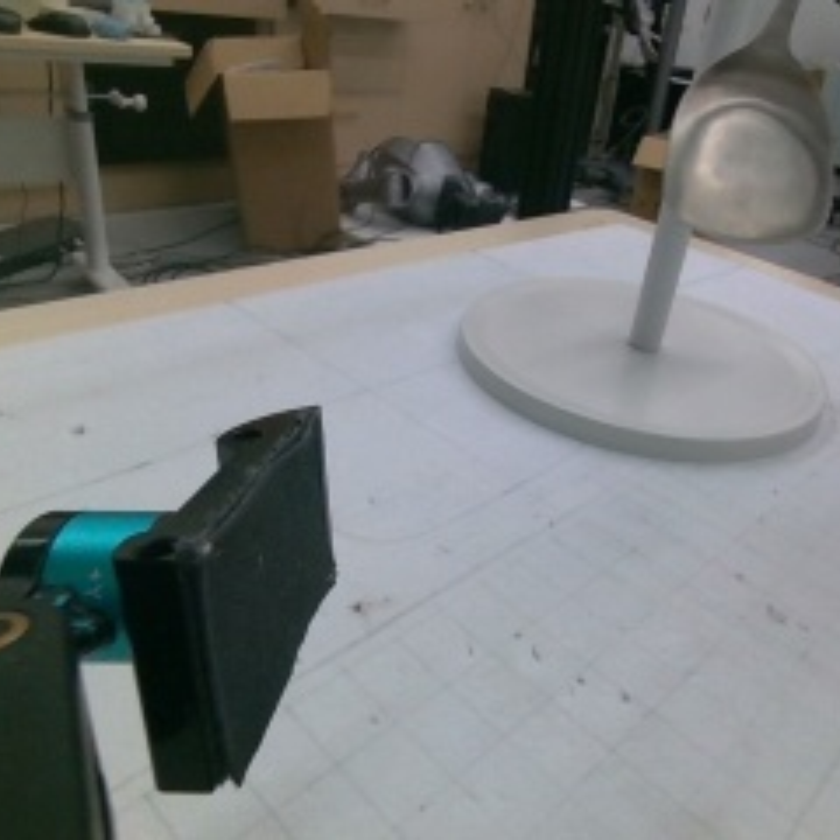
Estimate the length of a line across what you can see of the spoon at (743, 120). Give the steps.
Real span ≈ 6.9 cm
Endpoints: (677, 120), (824, 120)
Apparent span = 824 - 677 = 147 px
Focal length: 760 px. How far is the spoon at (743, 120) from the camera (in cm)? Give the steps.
Depth = focal length * real span / apparent span = 760 * 6.9 / 147 = 35.7 cm
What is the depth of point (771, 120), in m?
0.352
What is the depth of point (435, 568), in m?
0.271
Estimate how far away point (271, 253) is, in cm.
233.4
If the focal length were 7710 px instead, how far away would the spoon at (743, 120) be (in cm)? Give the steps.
Depth = focal length * real span / apparent span = 7710 * 6.9 / 147 = 361.9 cm
